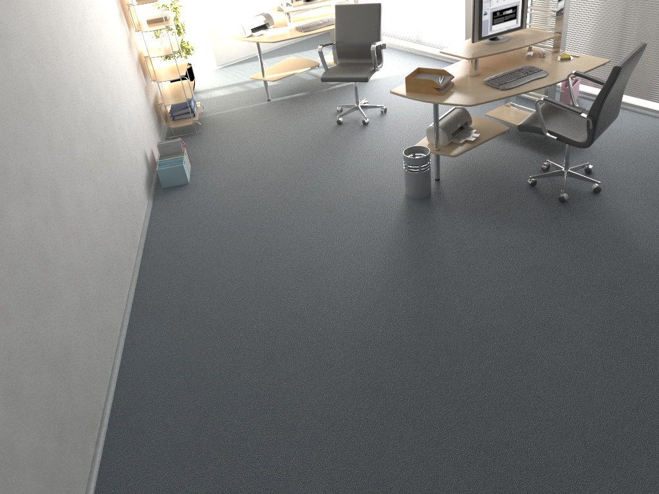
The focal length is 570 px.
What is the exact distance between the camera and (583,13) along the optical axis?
5403 millimetres

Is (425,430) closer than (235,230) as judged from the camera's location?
Yes

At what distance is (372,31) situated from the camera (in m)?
5.67

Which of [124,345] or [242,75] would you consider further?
[242,75]

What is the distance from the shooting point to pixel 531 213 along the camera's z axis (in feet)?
13.8

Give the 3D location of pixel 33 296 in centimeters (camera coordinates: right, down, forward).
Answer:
(-136, 23, 262)

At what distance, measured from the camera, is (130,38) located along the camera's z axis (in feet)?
18.4

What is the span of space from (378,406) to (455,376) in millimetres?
452

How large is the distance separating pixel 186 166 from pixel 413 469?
3668mm

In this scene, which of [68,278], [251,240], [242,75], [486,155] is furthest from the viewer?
[242,75]

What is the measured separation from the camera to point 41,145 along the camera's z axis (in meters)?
3.03

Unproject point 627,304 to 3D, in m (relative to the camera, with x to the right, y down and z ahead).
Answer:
(1.74, 0.34, 3.34)

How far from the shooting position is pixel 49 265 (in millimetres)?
2851

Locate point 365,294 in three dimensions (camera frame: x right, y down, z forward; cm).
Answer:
(23, 31, 370)

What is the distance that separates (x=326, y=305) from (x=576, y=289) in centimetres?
155

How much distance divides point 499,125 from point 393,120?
1.31 m

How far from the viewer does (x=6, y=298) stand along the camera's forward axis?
7.84 feet

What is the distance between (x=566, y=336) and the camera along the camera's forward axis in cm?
320

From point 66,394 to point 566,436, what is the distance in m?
2.40

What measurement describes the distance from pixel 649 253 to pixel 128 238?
3603 millimetres

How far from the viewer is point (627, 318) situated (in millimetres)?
3248

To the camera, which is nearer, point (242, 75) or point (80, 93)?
point (80, 93)

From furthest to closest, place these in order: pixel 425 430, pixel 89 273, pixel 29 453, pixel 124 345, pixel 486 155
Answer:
pixel 486 155
pixel 124 345
pixel 89 273
pixel 425 430
pixel 29 453
